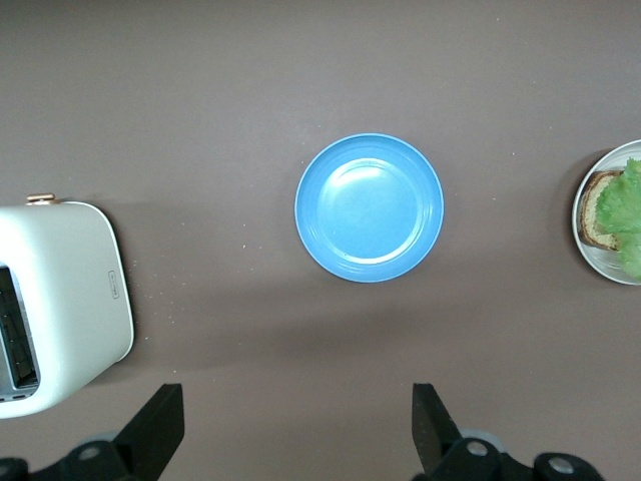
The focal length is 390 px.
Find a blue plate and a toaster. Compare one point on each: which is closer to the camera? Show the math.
Blue plate: pixel (368, 209), depth ≈ 53.4 cm
Toaster: pixel (65, 310), depth ≈ 41.4 cm
Comparison: 41.4 < 53.4
Closer to the camera: toaster
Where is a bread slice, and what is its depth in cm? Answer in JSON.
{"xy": [591, 232], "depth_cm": 52.6}
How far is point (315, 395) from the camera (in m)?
0.574
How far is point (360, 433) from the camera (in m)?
0.581
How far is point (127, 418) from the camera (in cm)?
57.8
